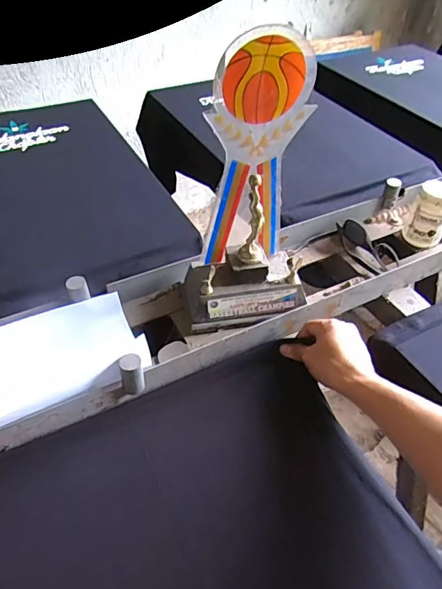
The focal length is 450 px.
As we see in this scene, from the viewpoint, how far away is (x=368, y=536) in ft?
1.415

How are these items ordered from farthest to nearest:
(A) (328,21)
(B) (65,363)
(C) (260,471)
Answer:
(A) (328,21)
(B) (65,363)
(C) (260,471)

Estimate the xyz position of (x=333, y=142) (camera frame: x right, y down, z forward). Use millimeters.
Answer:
(256, -345, 1019)

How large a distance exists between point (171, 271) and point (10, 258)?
26.5cm

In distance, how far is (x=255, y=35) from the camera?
17.05 inches

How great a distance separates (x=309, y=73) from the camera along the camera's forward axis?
46.7 centimetres

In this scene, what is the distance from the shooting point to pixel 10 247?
2.382 ft

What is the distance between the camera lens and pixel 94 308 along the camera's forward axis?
610 millimetres

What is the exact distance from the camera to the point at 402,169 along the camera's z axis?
920mm

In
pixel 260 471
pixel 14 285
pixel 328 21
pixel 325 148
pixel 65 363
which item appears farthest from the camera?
pixel 328 21

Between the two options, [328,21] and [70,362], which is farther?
[328,21]

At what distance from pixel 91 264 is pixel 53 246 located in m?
0.073

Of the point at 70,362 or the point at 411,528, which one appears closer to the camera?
the point at 411,528

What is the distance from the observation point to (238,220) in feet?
2.271

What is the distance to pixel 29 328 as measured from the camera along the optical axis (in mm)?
589

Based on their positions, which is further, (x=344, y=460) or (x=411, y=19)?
(x=411, y=19)

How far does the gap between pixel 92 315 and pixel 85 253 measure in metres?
0.170

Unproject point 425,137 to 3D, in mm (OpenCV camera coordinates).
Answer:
(530, -406, 1166)

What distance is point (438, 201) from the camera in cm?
70.6

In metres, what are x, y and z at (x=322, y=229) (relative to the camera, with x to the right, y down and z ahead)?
(0.171, -0.110, 0.763)

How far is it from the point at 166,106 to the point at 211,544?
1062 mm

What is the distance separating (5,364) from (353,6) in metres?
2.259

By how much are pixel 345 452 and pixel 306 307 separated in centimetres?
19.7
